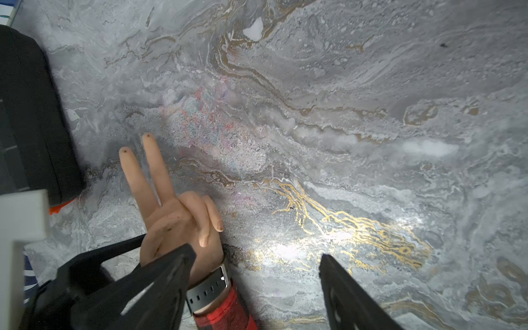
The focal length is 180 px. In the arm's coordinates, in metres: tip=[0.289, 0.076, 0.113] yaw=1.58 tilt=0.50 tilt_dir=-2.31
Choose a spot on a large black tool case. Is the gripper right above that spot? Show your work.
Large black tool case: pixel (37, 159)
Spot straight below the gripper: (295, 199)
Error right in the picture: about -0.398 m
Error up in the picture: about 0.027 m
Picture right, in the arm's axes = (cos(yaw), sin(yaw)) = (cos(1.58), sin(1.58)) = (-0.009, 1.000)
Picture up, in the arm's axes = (-sin(yaw), cos(yaw)) = (-1.000, -0.009)
Move = error right * picture right + error up * picture up = -0.398 * (-0.009, 1.000) + 0.027 * (-1.000, -0.009) = (-0.023, -0.398) m
Target = tip + move = (0.289, 0.076) + (-0.023, -0.398) = (0.266, -0.322) m
Distance to move = sqrt((-0.023)^2 + (-0.398)^2) = 0.399 m
Lined up (within 0.02 m)? 0.399 >= 0.02, so no
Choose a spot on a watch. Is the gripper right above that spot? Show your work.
Watch: pixel (206, 291)
Spot straight below the gripper: (295, 199)
Error right in the picture: about -0.083 m
Error up in the picture: about -0.090 m
Picture right, in the arm's axes = (cos(yaw), sin(yaw)) = (cos(1.58), sin(1.58)) = (-0.009, 1.000)
Picture up, in the arm's axes = (-sin(yaw), cos(yaw)) = (-1.000, -0.009)
Move = error right * picture right + error up * picture up = -0.083 * (-0.009, 1.000) + (-0.090) * (-1.000, -0.009) = (0.091, -0.082) m
Target = tip + move = (0.289, 0.076) + (0.091, -0.082) = (0.380, -0.006) m
Distance to move = sqrt(0.091^2 + (-0.082)^2) = 0.122 m
Lined up (within 0.02 m)? 0.122 >= 0.02, so no
